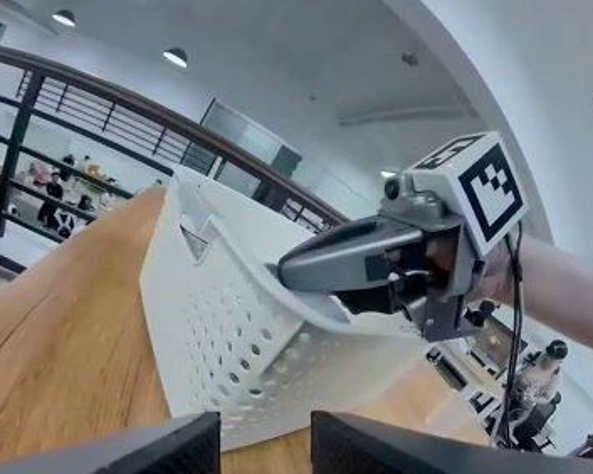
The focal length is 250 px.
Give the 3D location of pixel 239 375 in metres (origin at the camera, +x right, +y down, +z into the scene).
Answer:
(-0.026, 0.065, 0.105)

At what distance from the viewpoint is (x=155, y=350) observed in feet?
0.580

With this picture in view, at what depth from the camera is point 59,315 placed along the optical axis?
6.31 inches

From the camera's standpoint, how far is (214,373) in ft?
0.376

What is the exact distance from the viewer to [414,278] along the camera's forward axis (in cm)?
18.7

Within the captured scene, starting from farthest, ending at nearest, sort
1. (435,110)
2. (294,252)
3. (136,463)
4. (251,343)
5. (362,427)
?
(435,110), (294,252), (251,343), (362,427), (136,463)

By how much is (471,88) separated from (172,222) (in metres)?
1.926

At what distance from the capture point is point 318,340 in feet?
0.341

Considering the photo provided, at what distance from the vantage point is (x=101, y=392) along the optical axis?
12.5 cm

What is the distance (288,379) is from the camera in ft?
0.374

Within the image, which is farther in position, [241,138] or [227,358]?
[241,138]

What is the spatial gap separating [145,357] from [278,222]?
25.7 centimetres

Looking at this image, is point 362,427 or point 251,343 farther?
point 251,343

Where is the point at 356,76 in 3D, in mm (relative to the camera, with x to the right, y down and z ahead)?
(1076, -2813, 4220)

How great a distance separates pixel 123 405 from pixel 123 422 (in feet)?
0.046

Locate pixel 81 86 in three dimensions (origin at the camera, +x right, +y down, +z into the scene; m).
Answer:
(-0.850, -0.676, 0.795)

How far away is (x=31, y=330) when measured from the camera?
0.426 ft

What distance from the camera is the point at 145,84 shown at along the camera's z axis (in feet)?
15.554

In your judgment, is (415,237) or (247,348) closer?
(247,348)

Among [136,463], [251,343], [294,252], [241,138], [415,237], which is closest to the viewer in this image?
[136,463]

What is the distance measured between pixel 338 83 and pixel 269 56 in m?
1.451

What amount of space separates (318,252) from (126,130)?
6.797 metres

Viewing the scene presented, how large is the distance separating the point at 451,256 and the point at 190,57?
6.431m
